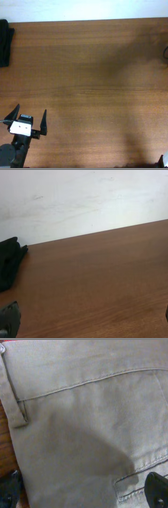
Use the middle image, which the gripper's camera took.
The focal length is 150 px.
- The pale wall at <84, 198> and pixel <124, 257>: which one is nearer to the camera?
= pixel <124, 257>
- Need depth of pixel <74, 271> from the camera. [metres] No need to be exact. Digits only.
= 0.43
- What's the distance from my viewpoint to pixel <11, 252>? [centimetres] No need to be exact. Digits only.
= 49
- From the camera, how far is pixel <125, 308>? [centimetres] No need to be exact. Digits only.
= 30
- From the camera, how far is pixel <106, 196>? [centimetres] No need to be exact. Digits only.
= 58
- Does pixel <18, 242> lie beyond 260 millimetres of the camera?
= yes
